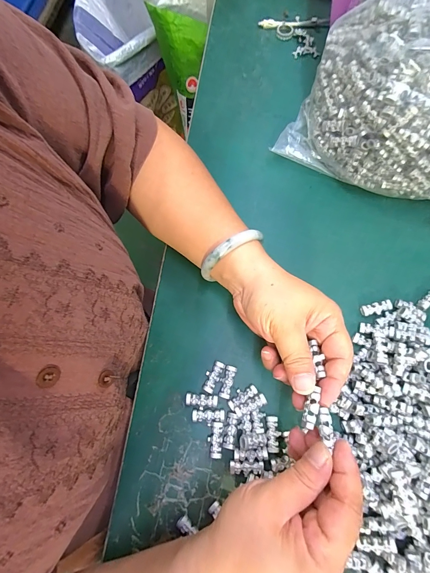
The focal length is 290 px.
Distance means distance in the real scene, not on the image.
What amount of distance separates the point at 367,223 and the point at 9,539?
15.49 inches

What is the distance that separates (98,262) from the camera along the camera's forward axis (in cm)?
21.2

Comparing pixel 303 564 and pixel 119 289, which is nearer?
pixel 303 564

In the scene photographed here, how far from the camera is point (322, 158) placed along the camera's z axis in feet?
1.12

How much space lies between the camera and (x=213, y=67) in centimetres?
40.1

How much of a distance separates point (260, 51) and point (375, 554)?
0.57m

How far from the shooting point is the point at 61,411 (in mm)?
188

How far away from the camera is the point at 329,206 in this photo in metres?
0.34

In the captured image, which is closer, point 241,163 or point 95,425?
point 95,425

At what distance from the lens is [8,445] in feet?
0.51

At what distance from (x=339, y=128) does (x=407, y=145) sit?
6.8 cm

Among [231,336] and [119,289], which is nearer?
[119,289]

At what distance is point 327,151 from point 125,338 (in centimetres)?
29.4

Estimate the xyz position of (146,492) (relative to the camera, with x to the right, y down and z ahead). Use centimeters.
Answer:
(-6.1, 18.2, 25.8)

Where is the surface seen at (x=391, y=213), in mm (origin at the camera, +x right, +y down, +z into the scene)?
(204, -84, 338)

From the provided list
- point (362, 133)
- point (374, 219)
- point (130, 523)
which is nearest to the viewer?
point (130, 523)

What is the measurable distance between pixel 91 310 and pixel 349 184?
0.31 metres

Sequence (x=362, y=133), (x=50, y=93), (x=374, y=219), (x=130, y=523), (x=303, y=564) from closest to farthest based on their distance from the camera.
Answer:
(x=303, y=564)
(x=50, y=93)
(x=130, y=523)
(x=362, y=133)
(x=374, y=219)

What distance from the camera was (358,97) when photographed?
0.932 ft

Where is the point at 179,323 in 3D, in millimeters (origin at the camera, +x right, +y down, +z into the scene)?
(-37, 39, 303)

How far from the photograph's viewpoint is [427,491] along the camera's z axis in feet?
0.76

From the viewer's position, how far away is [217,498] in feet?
0.84

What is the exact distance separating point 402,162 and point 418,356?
188mm
